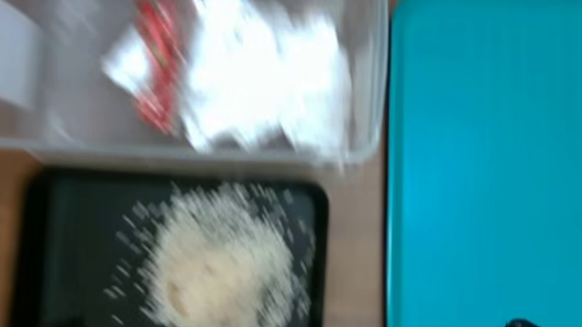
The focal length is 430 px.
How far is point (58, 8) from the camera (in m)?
0.414
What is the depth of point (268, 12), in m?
0.400
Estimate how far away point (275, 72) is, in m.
0.385
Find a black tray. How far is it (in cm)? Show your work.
Position in the image: (80, 201)
Endpoints: (15, 273), (322, 291)
Size in pixels = √((322 - 15)² + (291 - 273)²) = 308 px
Real size ≈ 28.7 cm
Distance from the camera = focal length × real size / size in pixels = 430 × 28.7 / 308 = 40.1 cm
